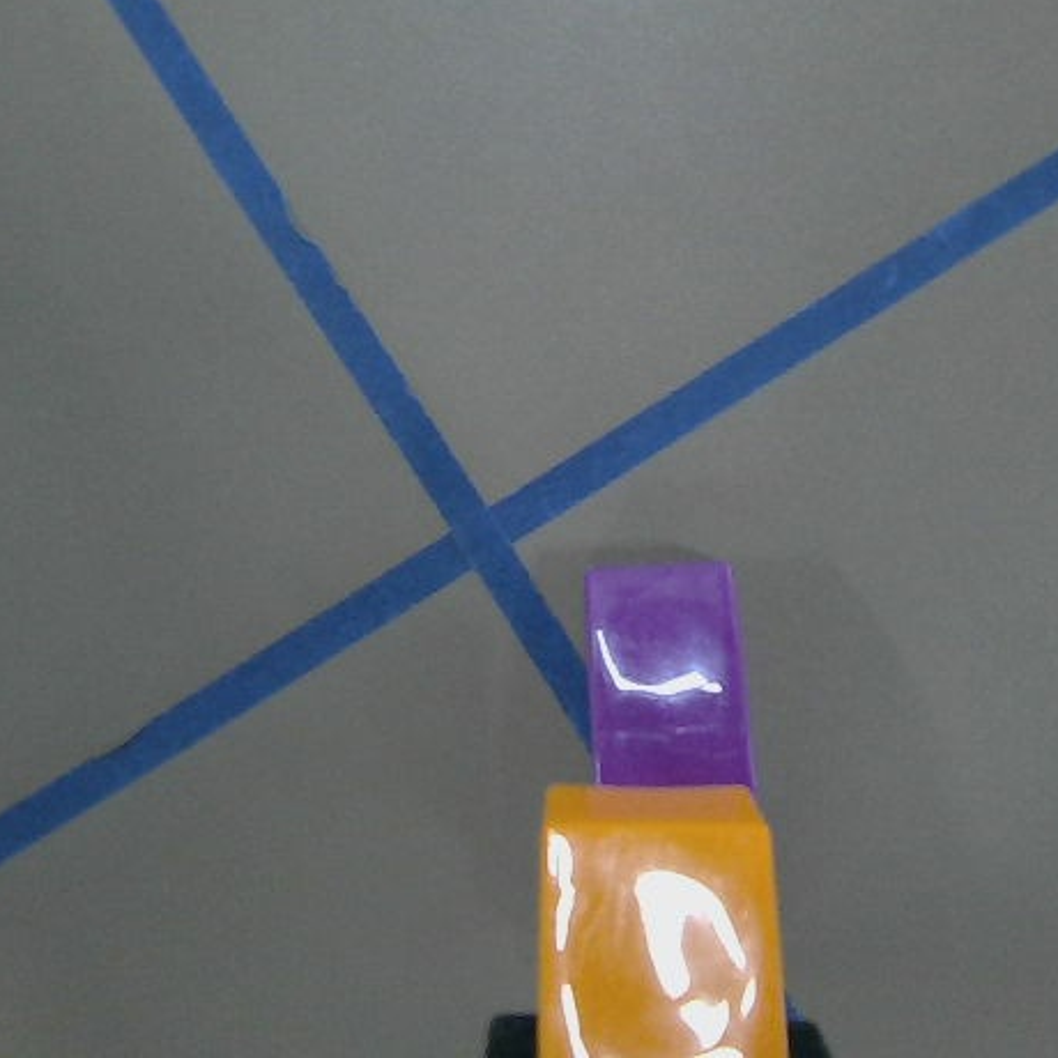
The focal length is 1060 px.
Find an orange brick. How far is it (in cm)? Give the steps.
Location: (661, 932)
Edges: (541, 922), (776, 922)
Size in pixels = 776 - 541 = 235 px
Real size ≈ 3.1 cm
Distance = focal length × real size / size in pixels = 1060 × 3.1 / 235 = 14.0 cm
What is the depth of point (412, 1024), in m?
0.24
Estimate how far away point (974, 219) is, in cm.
23.9
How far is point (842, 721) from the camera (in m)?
0.24
